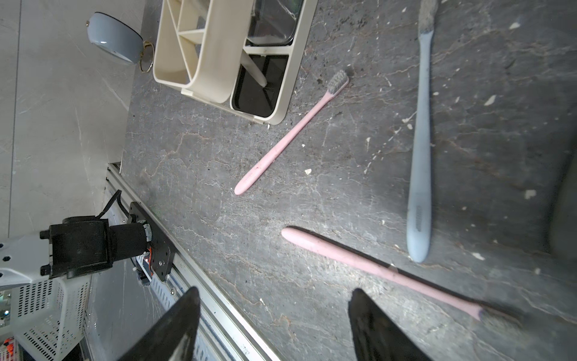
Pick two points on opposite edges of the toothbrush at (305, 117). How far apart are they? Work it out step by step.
Physical span ≈ 18.2 cm
Endpoints: (235, 193), (346, 74)
Span in pixels = √((346 - 235)² + (193 - 74)²) = 163 px
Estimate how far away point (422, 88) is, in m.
0.160
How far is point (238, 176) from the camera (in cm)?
28.0
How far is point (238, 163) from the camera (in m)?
0.282
